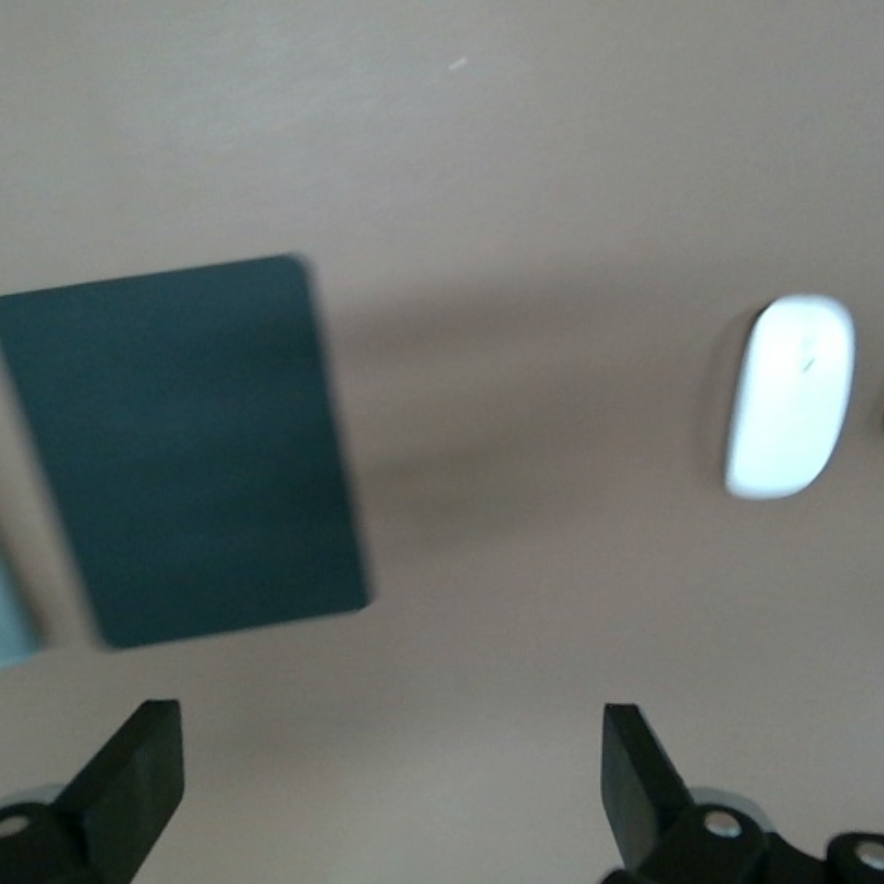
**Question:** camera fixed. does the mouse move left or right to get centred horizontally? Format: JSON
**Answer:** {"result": "left"}

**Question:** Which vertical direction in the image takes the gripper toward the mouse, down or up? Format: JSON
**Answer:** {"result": "up"}

